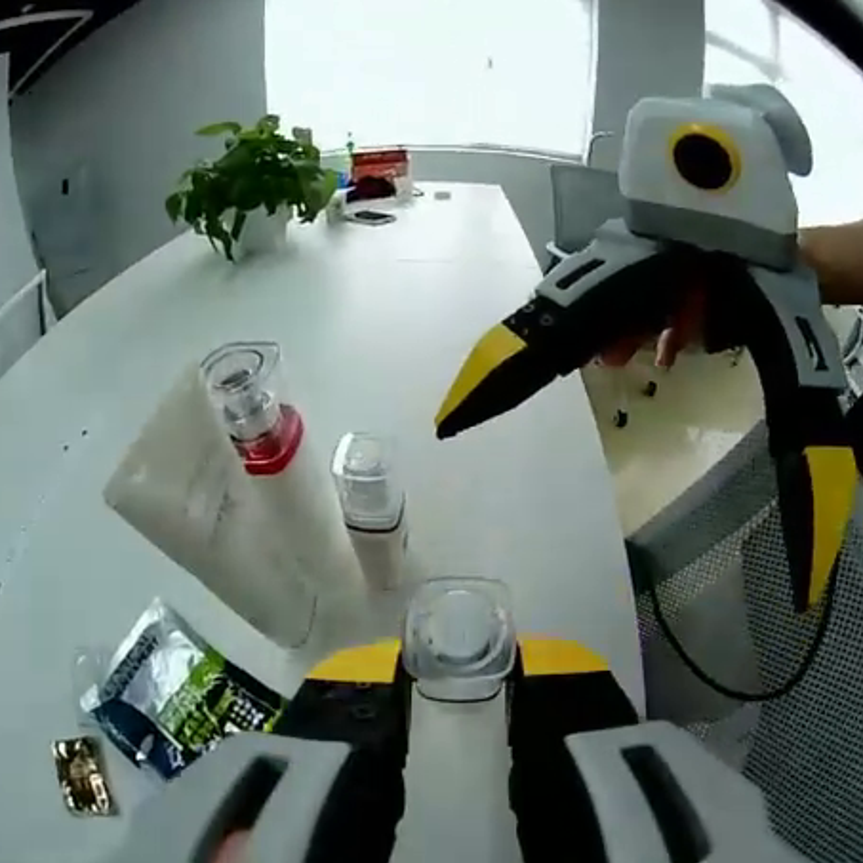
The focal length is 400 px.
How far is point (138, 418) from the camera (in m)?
0.385
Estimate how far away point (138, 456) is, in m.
0.090
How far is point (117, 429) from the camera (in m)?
0.371
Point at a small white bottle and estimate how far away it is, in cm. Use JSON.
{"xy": [372, 494], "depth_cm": 18.2}
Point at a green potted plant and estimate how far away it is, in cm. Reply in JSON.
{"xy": [240, 195], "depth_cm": 60.6}
